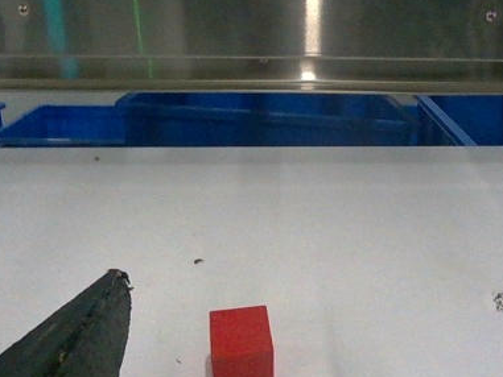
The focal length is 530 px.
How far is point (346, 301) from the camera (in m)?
0.373
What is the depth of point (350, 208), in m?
0.471
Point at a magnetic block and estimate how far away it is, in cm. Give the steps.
Location: (242, 348)
Edge pixels: (211, 354), (272, 347)
Size in the image = √((272 − 211)² + (354 − 347)²) = 61 px
Physical size ≈ 3.4 cm
Distance = focal length × physical size ÷ size in the image = 530 × 3.4 ÷ 61 = 29.5 cm
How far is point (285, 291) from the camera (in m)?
0.379
